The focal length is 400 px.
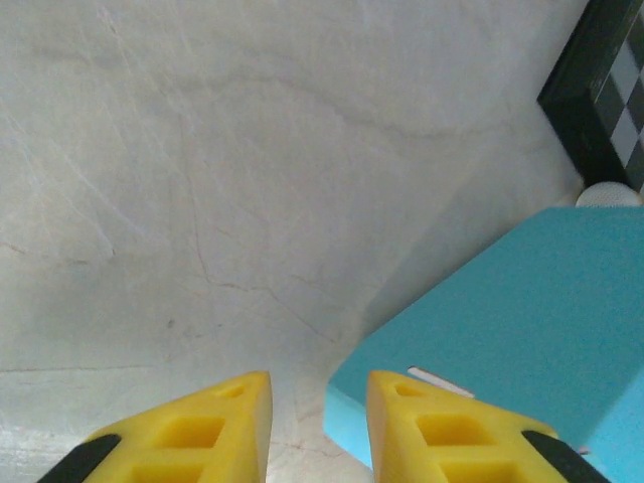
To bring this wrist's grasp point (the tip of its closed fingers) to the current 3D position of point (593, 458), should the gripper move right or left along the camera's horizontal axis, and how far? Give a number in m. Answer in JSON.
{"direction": "right", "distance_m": 0.094}

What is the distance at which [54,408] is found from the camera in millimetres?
175

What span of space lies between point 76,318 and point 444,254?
0.241m

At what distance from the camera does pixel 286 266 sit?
9.09 inches

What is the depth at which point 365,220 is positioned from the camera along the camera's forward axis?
0.850 ft

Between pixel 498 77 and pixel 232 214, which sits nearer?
pixel 232 214

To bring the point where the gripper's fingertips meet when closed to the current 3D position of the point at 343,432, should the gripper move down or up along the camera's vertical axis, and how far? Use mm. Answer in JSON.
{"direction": "down", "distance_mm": 59}

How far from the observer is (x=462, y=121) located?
302mm

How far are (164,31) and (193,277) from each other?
0.397ft

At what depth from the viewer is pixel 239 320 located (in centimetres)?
21.8

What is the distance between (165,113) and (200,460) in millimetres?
173

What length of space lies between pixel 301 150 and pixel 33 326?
0.158 meters

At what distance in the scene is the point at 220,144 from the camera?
8.14 inches

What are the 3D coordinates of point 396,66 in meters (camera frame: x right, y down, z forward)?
(0.054, -0.119, 0.265)

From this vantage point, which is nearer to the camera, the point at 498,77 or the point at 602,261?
the point at 602,261

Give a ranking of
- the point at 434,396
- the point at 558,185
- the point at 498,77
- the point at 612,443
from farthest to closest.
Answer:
1. the point at 558,185
2. the point at 498,77
3. the point at 612,443
4. the point at 434,396

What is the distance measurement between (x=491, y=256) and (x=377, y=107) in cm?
13.1

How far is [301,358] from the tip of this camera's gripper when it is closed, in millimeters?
152

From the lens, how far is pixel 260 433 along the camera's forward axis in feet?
0.257

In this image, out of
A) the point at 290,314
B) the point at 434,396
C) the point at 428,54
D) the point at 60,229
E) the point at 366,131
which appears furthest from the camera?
the point at 428,54

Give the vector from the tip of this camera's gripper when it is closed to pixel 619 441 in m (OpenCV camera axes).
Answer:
(0.107, 0.036, 0.047)

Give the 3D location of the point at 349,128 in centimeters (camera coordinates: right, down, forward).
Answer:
(2.1, -7.2, 24.8)

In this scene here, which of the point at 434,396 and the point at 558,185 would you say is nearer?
the point at 434,396

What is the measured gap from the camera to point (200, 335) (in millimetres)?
207

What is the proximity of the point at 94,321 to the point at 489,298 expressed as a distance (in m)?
0.210

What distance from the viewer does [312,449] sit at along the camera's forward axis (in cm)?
24.8

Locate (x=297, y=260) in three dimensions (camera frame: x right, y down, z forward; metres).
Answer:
(-0.011, 0.010, 0.235)
